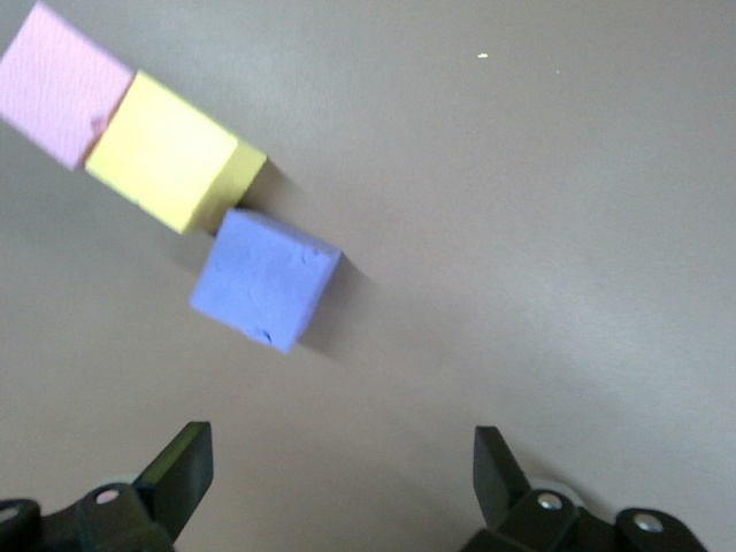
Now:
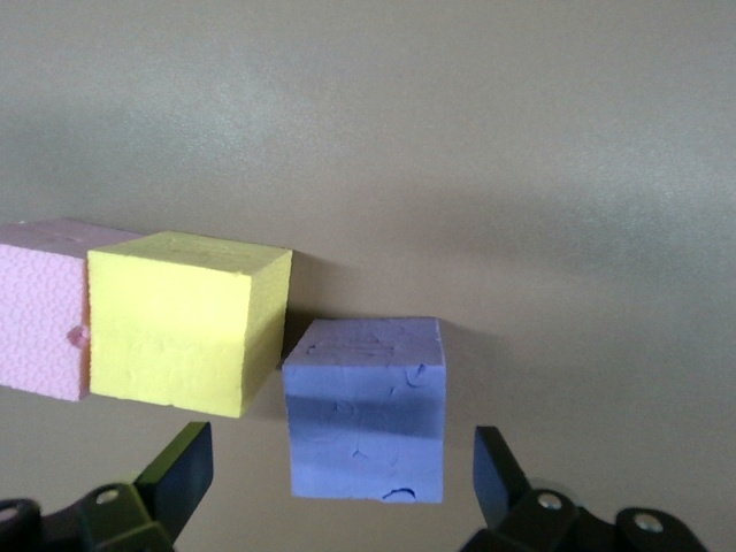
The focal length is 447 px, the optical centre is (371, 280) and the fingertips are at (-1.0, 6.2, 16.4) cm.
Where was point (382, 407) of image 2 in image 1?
[278, 269]
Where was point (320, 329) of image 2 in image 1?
[261, 214]
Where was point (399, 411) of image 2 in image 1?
[288, 276]
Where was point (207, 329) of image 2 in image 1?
[191, 162]
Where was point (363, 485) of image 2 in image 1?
[240, 318]
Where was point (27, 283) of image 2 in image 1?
[84, 68]
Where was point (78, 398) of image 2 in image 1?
[74, 165]
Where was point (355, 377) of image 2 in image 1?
[270, 240]
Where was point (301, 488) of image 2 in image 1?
[197, 300]
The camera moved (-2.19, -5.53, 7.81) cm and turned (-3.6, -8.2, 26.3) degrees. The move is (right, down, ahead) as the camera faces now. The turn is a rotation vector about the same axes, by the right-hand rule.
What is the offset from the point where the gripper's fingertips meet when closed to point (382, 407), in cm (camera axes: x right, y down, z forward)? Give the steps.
Same point in image 1: (278, 269)
Lens distortion: small
Corrected for the turn = (278, 269) rotated by (3.6, 8.2, -26.3) degrees = (339, 270)
Parallax in y = 270 - 407 = -137 px
Pixels from centre = 270 - 280 = -10 px
Depth = (focal length * move down - pixels from centre * move ahead) / parallax = (447 * (-5.53) - (-10) * 7.81) / (-137) = (-2471.91 - (-78.1)) / (-137) = -2393.81 / (-137) = 17.5 cm
Right of the camera = (x - centre x) * depth / focal length = (382 - 371) * 17.5 / 447 = 0.4 cm
Down from the camera = (y - centre y) * depth / focal length = (407 - 280) * 17.5 / 447 = 5.0 cm
From the fingertips = (right, down, depth) - fingertips = (0.4, 5.0, 17.5) - (-1.0, 6.2, 16.4) = (1.4, -1.2, 1.1) cm
Is that point where the fingertips would close? maybe
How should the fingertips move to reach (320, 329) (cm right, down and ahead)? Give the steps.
Same point in image 1: (261, 214)
Lens distortion: small
Corrected for the turn = (261, 214) rotated by (3.6, 8.2, -26.3) degrees = (301, 229)
Parallax in y = 229 - 329 = -100 px
Pixels from centre = 229 - 280 = -51 px
Depth = (focal length * move down - pixels from centre * move ahead) / parallax = (447 * (-5.53) - (-51) * 7.81) / (-100) = (-2471.91 - (-398.31)) / (-100) = -2073.6 / (-100) = 20.7 cm
Right of the camera = (x - centre x) * depth / focal length = (320 - 371) * 20.7 / 447 = -2.4 cm
Down from the camera = (y - centre y) * depth / focal length = (329 - 280) * 20.7 / 447 = 2.3 cm
From the fingertips = (right, down, depth) - fingertips = (-2.4, 2.3, 20.7) - (-1.0, 6.2, 16.4) = (-1.4, -3.9, 4.3) cm
Is that point where the fingertips would close? no
